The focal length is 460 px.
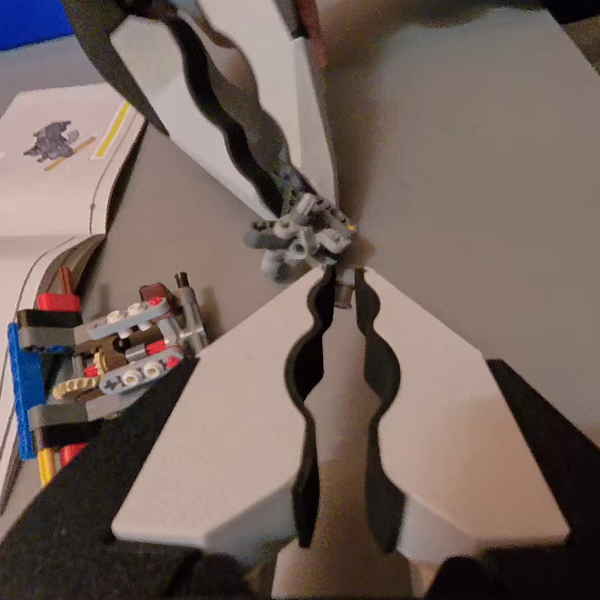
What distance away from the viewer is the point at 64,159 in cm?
28.1

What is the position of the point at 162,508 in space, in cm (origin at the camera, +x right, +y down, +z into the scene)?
(-2.0, 3.1, 6.8)

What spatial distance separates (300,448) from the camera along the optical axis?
0.08 m

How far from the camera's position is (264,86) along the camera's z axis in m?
0.18

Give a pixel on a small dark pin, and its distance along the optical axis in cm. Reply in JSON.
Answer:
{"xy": [343, 294], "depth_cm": 13.9}

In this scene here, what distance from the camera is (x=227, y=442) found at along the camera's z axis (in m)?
0.08

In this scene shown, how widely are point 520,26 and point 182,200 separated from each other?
0.737ft

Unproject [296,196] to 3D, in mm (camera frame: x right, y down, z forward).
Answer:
(0, -43, 198)

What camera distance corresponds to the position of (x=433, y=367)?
3.61 inches

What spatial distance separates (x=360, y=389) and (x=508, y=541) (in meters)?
0.12

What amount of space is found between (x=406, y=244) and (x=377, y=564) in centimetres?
12.9

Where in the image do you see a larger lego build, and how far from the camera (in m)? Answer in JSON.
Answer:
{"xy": [101, 361], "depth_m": 0.186}

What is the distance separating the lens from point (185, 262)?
0.23 m

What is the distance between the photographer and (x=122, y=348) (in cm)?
19.5

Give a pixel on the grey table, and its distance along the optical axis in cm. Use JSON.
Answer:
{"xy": [537, 247], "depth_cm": 19.1}

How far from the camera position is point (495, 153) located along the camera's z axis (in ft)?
0.74
